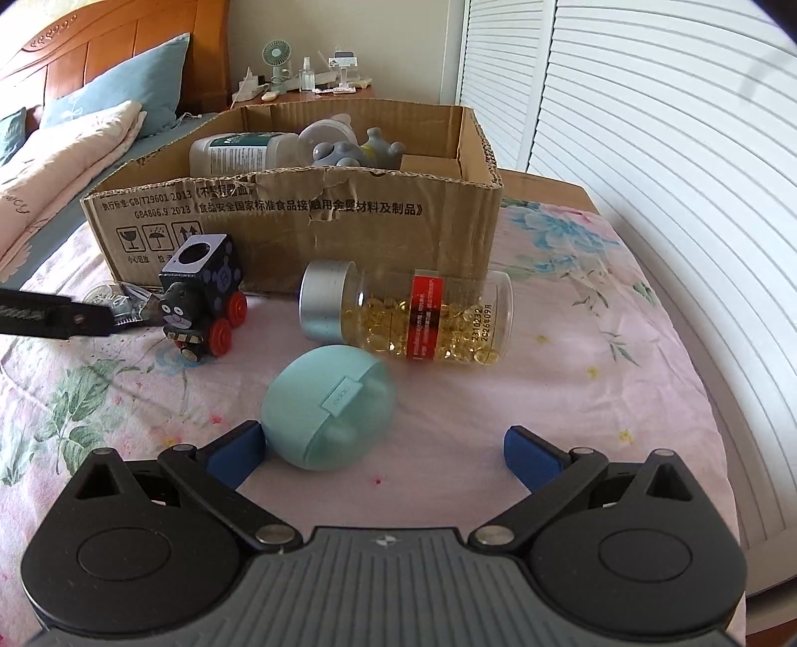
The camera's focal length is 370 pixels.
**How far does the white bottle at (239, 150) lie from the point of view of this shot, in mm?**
I'd say 252 millimeters.

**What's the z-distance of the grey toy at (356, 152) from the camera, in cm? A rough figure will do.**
It's about 23 centimeters away.

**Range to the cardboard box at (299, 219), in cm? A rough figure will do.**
That's 17 centimeters.

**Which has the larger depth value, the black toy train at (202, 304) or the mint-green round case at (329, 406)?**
The black toy train, I'd say.

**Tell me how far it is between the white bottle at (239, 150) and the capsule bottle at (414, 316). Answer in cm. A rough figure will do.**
~22 centimeters

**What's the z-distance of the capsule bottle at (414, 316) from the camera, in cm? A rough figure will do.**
Its depth is about 15 centimeters.

